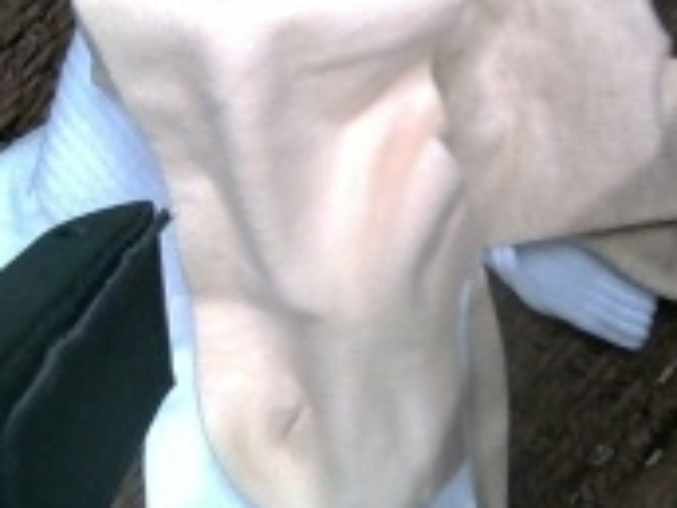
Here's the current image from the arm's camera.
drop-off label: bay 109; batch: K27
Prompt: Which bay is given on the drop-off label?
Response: bay 109

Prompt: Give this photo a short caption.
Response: Pale fabric over a brown surface

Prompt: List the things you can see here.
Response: Pale peach-beige fabric, some whitish-blue material, a dark object with straight edges, a pale foot-like shape and a brown textured surface.

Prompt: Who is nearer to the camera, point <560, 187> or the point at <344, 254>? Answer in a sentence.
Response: Looking at point <560, 187> and the point at <344, 254>, what sits nearer the lens is the point at <344, 254>.

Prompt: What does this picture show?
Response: It is a blurry close-up of creased, light beige fabric lying over pale bluish material, with a dark object on the left and a rough brown surface around it.

